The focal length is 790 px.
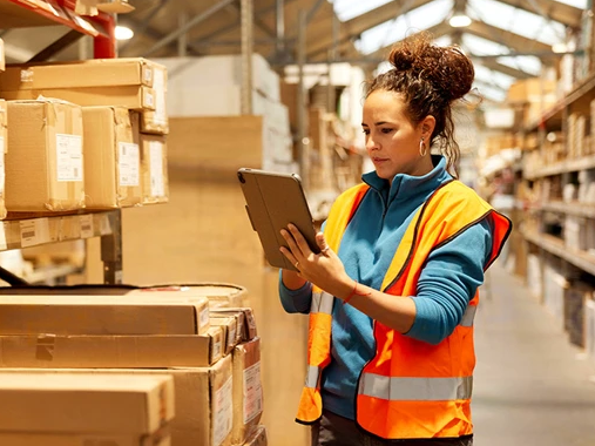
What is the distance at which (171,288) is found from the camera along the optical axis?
2168 mm

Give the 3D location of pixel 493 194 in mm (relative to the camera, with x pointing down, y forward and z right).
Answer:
(-483, 13301, 3290)

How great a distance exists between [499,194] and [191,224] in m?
12.9

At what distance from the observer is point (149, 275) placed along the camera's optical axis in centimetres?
385

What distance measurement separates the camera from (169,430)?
1.38 m

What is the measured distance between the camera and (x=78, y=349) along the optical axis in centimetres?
154

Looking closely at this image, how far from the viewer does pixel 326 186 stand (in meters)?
6.87

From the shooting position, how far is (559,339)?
7336 mm

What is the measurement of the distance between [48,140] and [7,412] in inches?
28.9

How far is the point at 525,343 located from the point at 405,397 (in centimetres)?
574

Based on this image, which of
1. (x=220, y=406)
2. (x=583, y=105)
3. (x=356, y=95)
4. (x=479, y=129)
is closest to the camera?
(x=220, y=406)

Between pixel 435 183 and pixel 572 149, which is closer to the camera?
pixel 435 183

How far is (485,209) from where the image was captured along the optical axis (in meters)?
1.84

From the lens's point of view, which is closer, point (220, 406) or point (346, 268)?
point (220, 406)

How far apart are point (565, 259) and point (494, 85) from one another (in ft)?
52.8

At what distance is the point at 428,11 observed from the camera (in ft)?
58.8

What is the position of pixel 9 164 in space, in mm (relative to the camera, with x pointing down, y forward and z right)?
(-132, 1776, -651)

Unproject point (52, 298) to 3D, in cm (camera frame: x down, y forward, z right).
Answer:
(16, 166, -52)

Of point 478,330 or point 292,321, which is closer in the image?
point 292,321

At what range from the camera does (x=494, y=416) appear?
492 cm

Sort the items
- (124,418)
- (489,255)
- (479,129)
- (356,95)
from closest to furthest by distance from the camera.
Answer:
(124,418)
(489,255)
(356,95)
(479,129)

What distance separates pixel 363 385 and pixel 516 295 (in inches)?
360

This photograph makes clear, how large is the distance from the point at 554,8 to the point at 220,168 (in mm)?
11476
